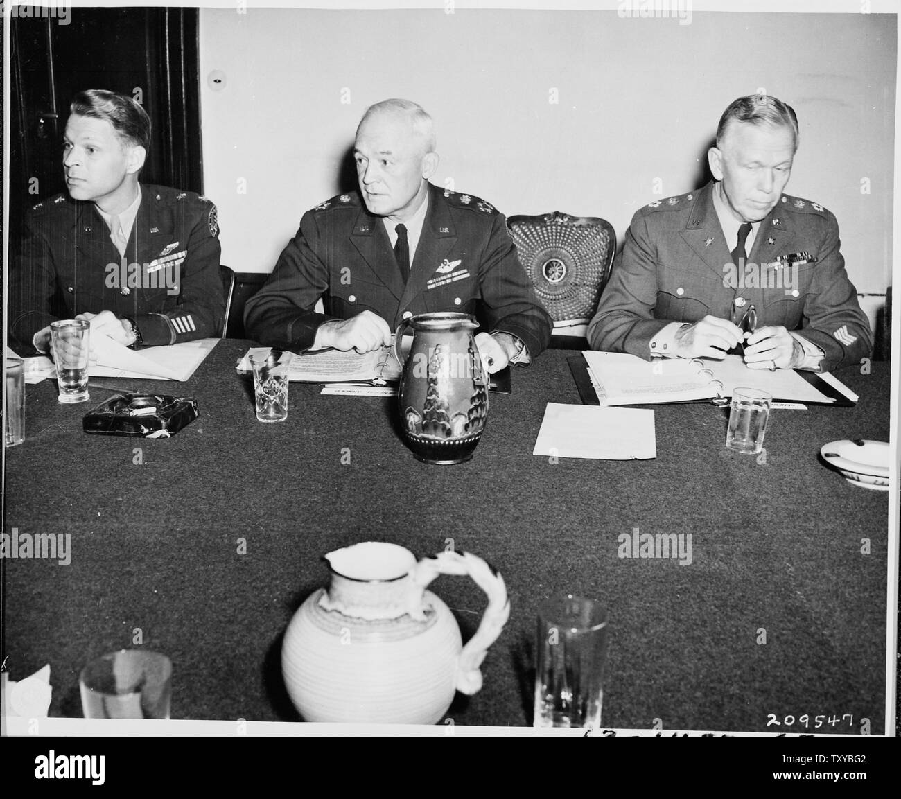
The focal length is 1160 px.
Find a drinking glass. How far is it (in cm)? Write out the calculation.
Location: (570, 662)
Edge pixels: (566, 725), (573, 597)
Span in the image = √((573 - 566)² + (725 - 597)²) = 128 px
Actual span ≈ 13.1 cm
Depth = focal length · actual span / span in the image = 1160 · 13.1 / 128 = 118.7 cm
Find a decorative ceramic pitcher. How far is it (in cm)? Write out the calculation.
Location: (387, 639)
Edge pixels: (285, 682), (505, 588)
Span in the image = √((505 - 285)² + (682 - 588)²) = 239 px
Actual span ≈ 23.6 cm
Depth = focal length · actual span / span in the image = 1160 · 23.6 / 239 = 114.5 cm
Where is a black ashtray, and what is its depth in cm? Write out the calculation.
Location: (141, 415)
Edge pixels: (84, 420), (197, 411)
Span in the image = √((197 - 84)² + (420 - 411)²) = 113 px
Actual span ≈ 16.9 cm
Depth = focal length · actual span / span in the image = 1160 · 16.9 / 113 = 173.5 cm
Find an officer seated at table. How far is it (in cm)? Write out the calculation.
Location: (398, 256)
Edge pixels: (282, 253), (517, 258)
Span in the image = √((517 - 282)² + (258 - 253)²) = 235 px
Actual span ≈ 51.6 cm
Depth = focal length · actual span / span in the image = 1160 · 51.6 / 235 = 254.7 cm
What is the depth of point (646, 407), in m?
1.844
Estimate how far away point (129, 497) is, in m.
1.518
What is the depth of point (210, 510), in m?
1.489
